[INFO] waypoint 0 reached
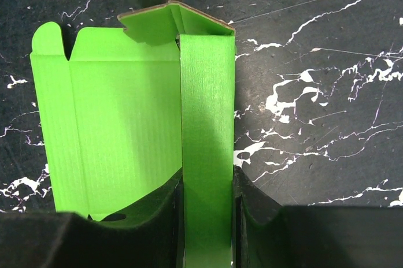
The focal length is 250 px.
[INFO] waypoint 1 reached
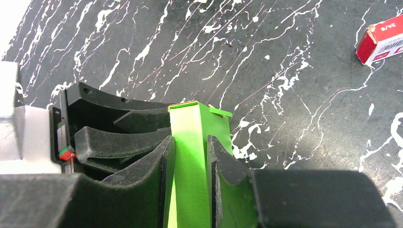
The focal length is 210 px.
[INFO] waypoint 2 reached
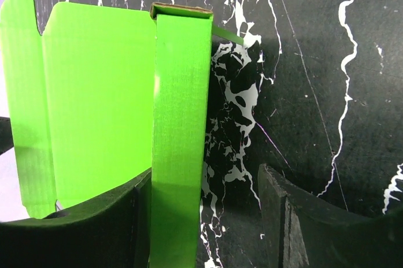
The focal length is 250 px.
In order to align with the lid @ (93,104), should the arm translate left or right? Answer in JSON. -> {"estimate": "left"}
